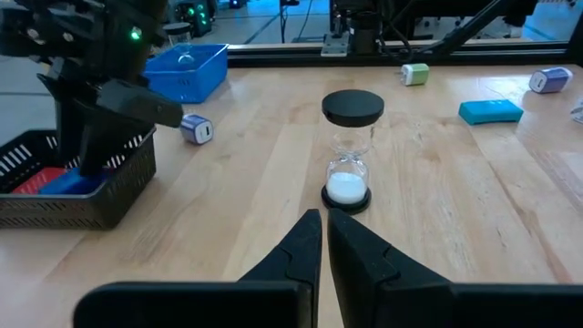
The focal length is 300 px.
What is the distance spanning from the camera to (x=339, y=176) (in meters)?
0.258

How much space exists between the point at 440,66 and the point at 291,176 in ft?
1.308

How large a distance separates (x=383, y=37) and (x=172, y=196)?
0.499 meters

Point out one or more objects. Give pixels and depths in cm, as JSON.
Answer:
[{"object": "purple-and-white clip", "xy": [550, 80], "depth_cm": 40.6}, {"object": "small hourglass", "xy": [349, 149], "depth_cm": 23.7}]

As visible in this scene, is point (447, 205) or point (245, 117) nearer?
point (447, 205)

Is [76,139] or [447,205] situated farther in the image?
[76,139]

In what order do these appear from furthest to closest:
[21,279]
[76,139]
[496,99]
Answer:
[496,99], [76,139], [21,279]

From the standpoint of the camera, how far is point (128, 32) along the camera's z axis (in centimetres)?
23.9

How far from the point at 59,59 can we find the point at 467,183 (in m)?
0.369

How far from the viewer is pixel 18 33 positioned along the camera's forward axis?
0.195 meters

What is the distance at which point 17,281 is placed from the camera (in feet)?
0.750

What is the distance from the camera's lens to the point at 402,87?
473 mm

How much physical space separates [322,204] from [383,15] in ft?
1.395

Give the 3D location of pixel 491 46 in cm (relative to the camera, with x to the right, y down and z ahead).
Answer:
(36.8, -22.4, 54.3)

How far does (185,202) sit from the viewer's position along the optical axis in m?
0.290

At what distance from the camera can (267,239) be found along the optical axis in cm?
24.8

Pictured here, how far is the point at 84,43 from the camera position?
22.2 cm

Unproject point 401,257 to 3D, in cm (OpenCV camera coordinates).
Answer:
(2.5, 2.1, 6.8)
